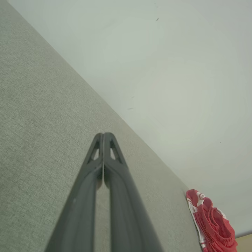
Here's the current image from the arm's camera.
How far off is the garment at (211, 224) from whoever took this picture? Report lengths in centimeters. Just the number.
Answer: 51.2
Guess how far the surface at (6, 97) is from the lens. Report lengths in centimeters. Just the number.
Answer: 20.8
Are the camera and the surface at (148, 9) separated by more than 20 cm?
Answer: yes
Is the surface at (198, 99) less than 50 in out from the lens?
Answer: yes
